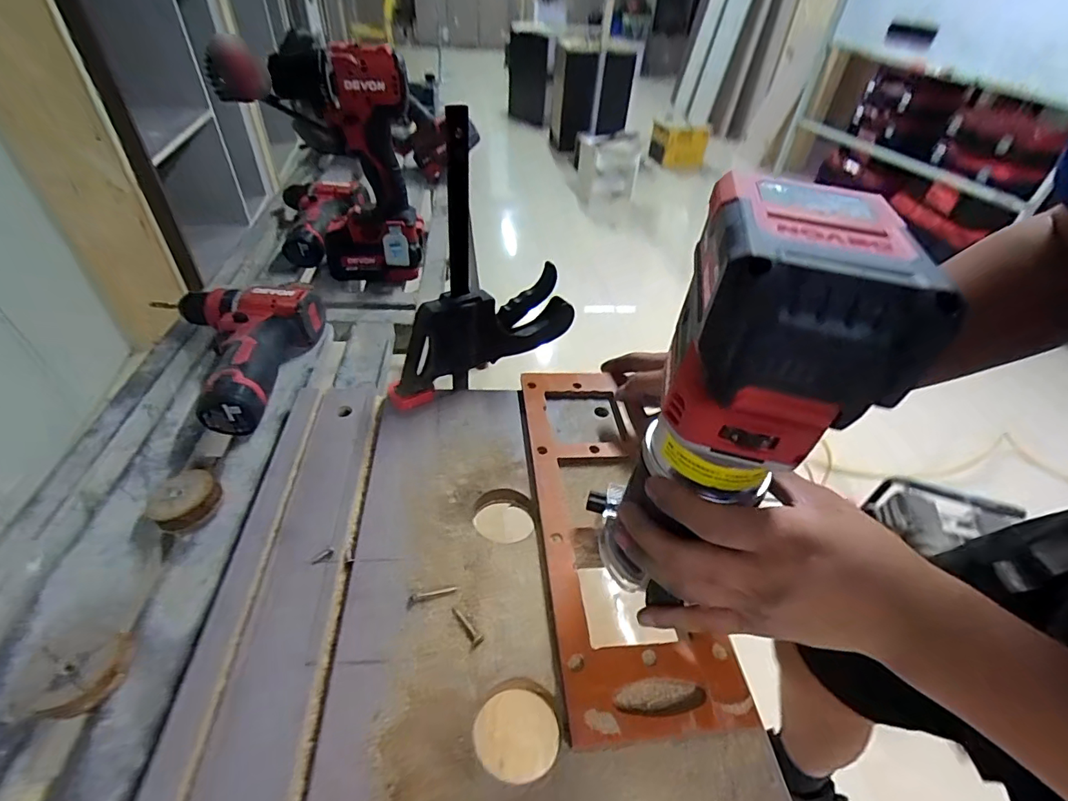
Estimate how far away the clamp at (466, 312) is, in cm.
44.0
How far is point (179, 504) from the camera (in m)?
0.37
